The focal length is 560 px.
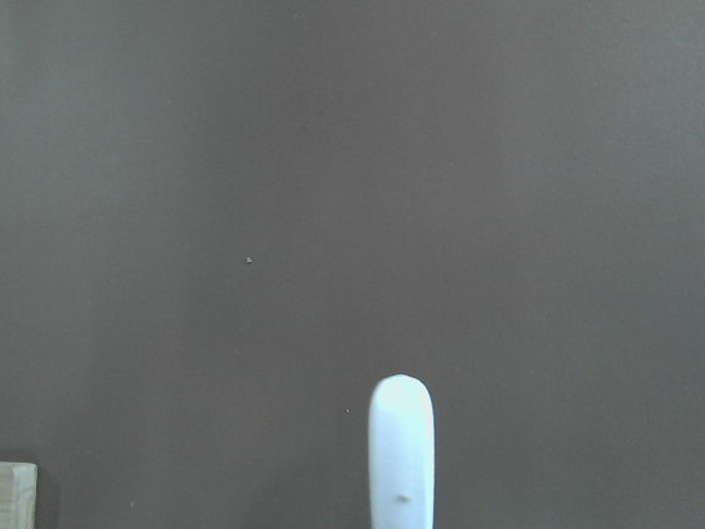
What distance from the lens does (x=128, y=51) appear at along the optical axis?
1.173 feet

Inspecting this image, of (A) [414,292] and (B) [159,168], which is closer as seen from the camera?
(A) [414,292]

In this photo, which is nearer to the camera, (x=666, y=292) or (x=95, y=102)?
(x=666, y=292)

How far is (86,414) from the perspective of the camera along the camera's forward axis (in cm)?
31.4

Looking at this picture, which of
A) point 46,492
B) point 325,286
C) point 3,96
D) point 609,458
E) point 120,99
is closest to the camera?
point 609,458

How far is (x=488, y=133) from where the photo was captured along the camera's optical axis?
0.895 ft

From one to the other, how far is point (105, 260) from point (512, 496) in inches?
10.08

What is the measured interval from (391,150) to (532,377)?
0.426 ft

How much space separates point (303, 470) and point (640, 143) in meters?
0.216

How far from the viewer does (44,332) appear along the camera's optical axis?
1.100ft

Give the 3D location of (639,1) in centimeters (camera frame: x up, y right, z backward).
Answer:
(12.2, 13.4, -26.3)

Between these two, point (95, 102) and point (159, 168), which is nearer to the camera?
point (159, 168)

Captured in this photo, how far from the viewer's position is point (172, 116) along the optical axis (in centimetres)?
33.6

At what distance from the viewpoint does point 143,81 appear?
34.9 centimetres

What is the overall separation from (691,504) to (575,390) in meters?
0.058

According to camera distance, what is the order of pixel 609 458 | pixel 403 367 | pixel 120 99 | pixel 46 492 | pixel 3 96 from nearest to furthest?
pixel 609 458 → pixel 403 367 → pixel 46 492 → pixel 120 99 → pixel 3 96

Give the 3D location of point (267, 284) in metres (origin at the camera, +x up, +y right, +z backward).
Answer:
(-0.011, -0.045, -0.294)

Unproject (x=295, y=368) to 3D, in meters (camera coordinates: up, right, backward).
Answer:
(-0.053, -0.029, -0.280)

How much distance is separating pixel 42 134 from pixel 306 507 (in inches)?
11.47

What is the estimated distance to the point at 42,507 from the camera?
31.1 cm

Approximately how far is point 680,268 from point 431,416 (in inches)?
4.80

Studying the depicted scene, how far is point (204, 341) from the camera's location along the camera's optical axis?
0.982 ft

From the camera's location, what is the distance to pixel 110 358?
12.47 inches
